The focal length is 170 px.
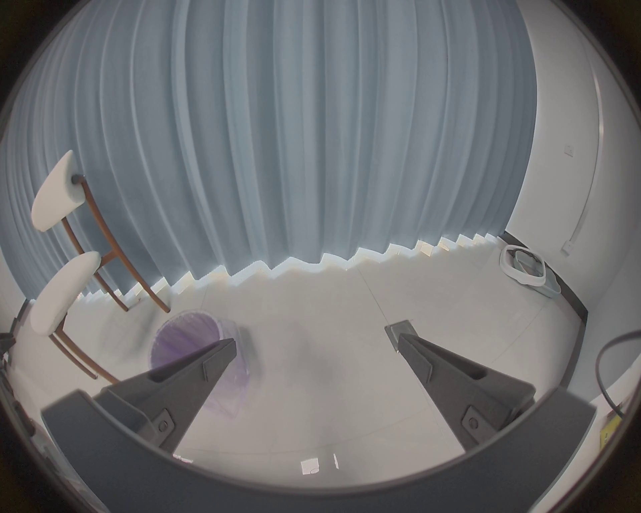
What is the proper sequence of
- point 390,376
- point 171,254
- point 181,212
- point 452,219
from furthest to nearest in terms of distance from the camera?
1. point 452,219
2. point 171,254
3. point 181,212
4. point 390,376

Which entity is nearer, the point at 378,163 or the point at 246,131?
the point at 246,131

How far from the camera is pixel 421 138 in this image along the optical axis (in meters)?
0.61

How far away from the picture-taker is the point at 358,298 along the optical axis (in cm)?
74.9

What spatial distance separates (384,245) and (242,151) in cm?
82.4

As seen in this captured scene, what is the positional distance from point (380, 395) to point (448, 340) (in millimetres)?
361

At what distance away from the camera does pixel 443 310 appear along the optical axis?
663 mm

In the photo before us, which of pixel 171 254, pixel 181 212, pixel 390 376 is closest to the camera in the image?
pixel 390 376

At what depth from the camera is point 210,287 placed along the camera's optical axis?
2.616 feet

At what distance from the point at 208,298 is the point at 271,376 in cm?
50.0

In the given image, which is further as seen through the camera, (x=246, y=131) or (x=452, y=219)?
(x=452, y=219)

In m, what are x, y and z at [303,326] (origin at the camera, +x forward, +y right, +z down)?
(0.644, -0.063, 0.271)

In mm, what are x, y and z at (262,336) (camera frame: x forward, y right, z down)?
(604, -220, 305)

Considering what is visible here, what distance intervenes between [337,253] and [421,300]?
0.48 meters

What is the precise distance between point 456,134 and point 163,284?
177.9 centimetres

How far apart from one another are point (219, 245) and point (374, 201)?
29.32 inches

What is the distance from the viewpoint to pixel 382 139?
0.61 meters

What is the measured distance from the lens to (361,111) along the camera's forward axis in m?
0.49

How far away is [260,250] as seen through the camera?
84.3 cm

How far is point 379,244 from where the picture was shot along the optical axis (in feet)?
3.07

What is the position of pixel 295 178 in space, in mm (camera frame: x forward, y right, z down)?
(655, -99, -316)

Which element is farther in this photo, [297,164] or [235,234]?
[235,234]

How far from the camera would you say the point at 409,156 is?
65.0 centimetres
